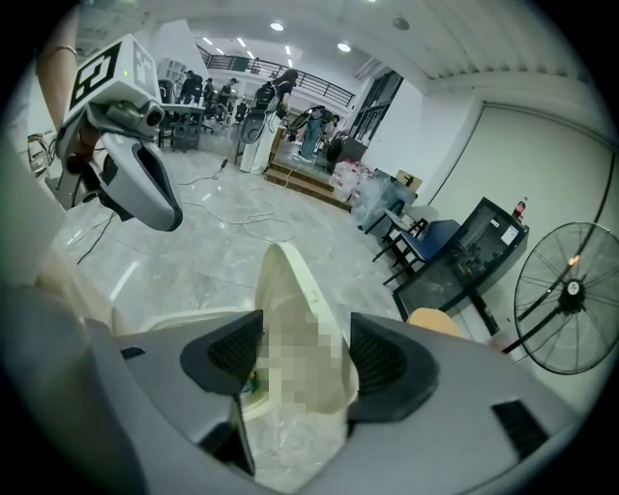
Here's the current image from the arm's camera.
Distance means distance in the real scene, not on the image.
* **spatial distance the spot at pixel <247, 214> to the spot at pixel <267, 175>:** 1.05 m
* **direct distance the spot at pixel <205, 274>–the spot at pixel <397, 153>:** 3.18 m
* **the spot at pixel <397, 153> depth value:** 2.13 m
* **extra camera distance the spot at pixel <291, 185> compared to the spot at pixel <205, 274>:** 1.38 m
* **straight-line distance the spot at pixel <229, 144> to the spot at pixel <248, 248>:** 2.36 m
* **closer: the spot at pixel <247, 214> or the spot at pixel <229, 144>:** the spot at pixel <247, 214>
